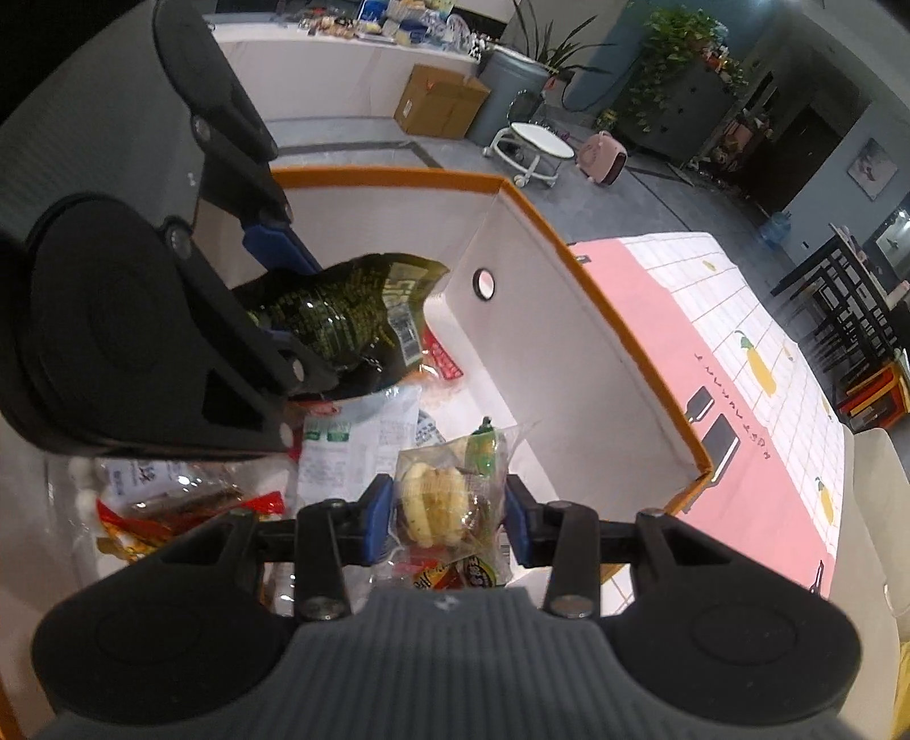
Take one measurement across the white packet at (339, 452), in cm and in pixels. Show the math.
Actual size ≈ 5.8 cm
Edges: (299, 464), (415, 432)
Apparent size = sqrt((415 - 299)^2 + (464 - 432)^2) = 120 px
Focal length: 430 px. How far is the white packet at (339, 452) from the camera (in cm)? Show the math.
Depth = focal length * actual size / apparent size = 430 * 5.8 / 120 = 20.8 cm
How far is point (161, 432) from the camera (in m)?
0.065
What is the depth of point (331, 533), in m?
0.081
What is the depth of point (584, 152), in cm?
169.1
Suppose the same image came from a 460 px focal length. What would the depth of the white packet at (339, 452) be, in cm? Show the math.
Depth = focal length * actual size / apparent size = 460 * 5.8 / 120 = 22.2 cm
